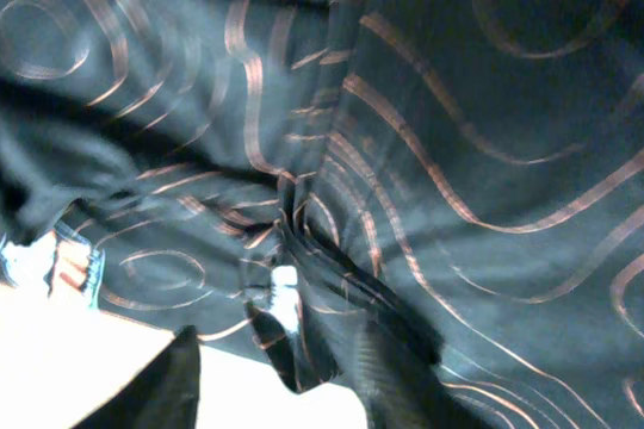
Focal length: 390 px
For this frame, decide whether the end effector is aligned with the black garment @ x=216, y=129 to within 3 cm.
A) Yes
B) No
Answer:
B)
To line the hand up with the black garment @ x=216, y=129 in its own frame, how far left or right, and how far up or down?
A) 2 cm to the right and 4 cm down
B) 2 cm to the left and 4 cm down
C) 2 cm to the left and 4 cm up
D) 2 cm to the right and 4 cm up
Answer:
C)
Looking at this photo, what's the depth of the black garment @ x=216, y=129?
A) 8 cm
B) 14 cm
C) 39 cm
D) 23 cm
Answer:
B)
